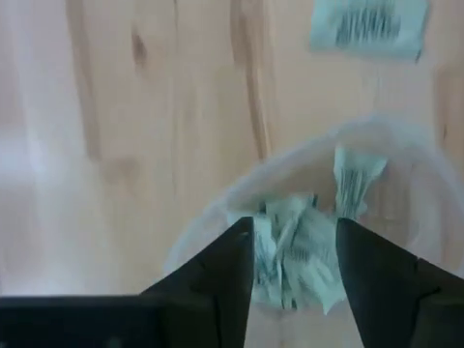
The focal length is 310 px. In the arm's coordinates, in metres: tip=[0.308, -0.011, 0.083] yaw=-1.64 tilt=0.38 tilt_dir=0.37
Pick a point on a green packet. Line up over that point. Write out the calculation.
Green packet: pixel (360, 27)
Going straight down, the gripper lands at: (304, 214)
Gap right in the image: about 0.029 m
Gap up in the image: about 0.099 m
Image right, in the arm's axes = (cos(yaw), sin(yaw)) = (cos(-1.64), sin(-1.64)) = (-0.069, -0.998)
Image up, in the arm's axes = (-sin(yaw), cos(yaw)) = (0.998, -0.069)
Move = gap right * image right + gap up * image up = 0.029 * (-0.069, -0.998) + 0.099 * (0.998, -0.069) = (0.097, -0.036) m
New position = tip + move = (0.308, -0.011) + (0.097, -0.036) = (0.405, -0.047) m
Distance to move = sqrt(0.097^2 + (-0.036)^2) = 0.103 m
Lined up before moving (within 0.02 m)? 0.103 >= 0.02, so no
